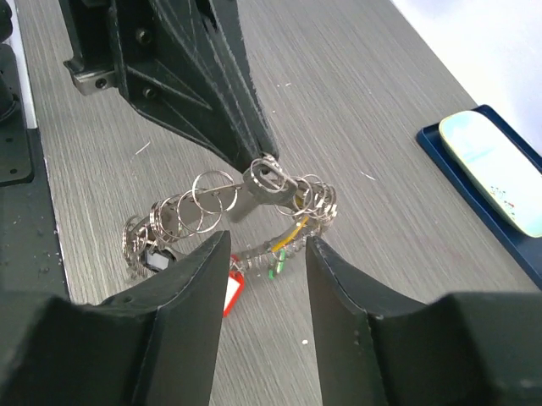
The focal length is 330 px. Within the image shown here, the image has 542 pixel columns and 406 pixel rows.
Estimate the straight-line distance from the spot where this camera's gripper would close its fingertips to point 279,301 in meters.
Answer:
0.207

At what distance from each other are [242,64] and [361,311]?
122 mm

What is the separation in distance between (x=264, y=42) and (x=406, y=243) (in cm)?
37.9

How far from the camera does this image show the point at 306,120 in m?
0.475

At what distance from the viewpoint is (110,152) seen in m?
0.371

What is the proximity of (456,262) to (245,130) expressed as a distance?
384 millimetres

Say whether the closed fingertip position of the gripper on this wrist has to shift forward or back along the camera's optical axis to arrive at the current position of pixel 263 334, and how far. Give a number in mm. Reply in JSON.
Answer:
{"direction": "forward", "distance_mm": 170}

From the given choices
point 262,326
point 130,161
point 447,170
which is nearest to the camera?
point 262,326

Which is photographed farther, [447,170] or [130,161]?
[447,170]

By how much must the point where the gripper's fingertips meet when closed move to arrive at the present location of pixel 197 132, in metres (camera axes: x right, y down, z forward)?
(-0.035, -0.054, 0.019)

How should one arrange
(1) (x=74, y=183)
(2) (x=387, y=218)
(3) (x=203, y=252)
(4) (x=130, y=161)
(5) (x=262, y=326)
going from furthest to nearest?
(2) (x=387, y=218), (4) (x=130, y=161), (1) (x=74, y=183), (5) (x=262, y=326), (3) (x=203, y=252)

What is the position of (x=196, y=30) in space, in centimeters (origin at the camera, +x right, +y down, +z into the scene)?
(-3.1, -7.0, 13.4)

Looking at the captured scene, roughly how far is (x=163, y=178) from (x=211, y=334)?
28.9 centimetres

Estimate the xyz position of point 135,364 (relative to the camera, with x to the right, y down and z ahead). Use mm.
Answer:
(-24, 29, 58)

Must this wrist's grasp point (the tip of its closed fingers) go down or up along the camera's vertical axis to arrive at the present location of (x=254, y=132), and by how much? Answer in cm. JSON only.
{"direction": "up", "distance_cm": 5.0}

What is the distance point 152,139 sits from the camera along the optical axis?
39.3 cm

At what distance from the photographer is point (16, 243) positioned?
30.1cm

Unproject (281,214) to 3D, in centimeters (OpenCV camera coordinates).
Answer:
(1.1, 1.4, 38.9)

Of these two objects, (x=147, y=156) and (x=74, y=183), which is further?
(x=147, y=156)

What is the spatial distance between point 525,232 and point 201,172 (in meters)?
0.434

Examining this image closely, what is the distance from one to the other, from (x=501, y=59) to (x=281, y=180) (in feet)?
2.108

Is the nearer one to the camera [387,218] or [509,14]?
[387,218]

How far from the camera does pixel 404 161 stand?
48.7cm

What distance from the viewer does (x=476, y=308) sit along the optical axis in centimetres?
3.4

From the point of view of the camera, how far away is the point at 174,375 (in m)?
0.071

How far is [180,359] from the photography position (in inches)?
2.97

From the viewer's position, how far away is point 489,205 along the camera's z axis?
485 mm
